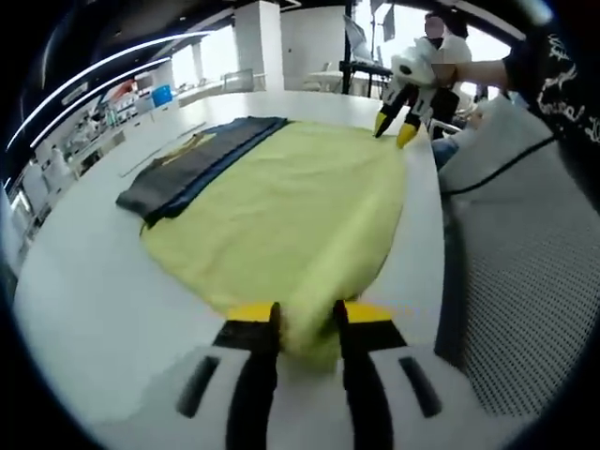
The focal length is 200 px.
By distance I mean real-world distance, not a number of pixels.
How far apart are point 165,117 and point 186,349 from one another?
1055 mm

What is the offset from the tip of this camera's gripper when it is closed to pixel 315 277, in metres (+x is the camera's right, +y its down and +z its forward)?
(0.008, -0.012, 0.011)

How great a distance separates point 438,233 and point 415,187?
7.6 cm

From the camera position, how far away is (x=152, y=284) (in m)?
0.13

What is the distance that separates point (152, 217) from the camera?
191 mm

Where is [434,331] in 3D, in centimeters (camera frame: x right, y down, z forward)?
(8.9, 7.6, 10.2)

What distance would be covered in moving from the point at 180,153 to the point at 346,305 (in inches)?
15.03

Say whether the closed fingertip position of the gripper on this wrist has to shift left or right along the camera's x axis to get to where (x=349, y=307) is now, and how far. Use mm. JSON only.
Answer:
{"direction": "right", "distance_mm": 26}

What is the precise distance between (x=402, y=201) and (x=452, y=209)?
0.07 meters

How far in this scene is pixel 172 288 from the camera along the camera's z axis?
0.436 feet

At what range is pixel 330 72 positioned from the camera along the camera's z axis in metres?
2.08

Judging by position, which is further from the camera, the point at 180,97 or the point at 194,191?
the point at 180,97

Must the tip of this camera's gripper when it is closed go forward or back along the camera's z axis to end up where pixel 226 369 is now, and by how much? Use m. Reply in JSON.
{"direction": "back", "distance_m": 0.075}

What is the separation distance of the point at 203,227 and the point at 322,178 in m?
0.14

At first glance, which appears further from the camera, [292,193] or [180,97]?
[180,97]

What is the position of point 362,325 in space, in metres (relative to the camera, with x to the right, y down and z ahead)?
(0.026, 0.049, 0.083)

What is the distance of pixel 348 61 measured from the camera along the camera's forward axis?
70.6 centimetres

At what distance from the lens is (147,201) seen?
20.8cm

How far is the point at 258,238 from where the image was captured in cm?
16.6

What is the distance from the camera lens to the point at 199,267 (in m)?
0.15

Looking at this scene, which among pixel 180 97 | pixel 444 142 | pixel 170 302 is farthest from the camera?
pixel 180 97

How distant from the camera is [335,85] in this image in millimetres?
2075

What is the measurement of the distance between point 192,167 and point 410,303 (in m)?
0.32

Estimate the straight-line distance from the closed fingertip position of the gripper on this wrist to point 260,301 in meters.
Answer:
0.03

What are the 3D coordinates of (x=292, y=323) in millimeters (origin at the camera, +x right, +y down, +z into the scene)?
(-10, 62, 111)

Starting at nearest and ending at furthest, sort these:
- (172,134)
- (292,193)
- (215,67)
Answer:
(292,193) < (172,134) < (215,67)

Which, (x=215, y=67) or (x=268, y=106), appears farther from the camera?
(x=215, y=67)
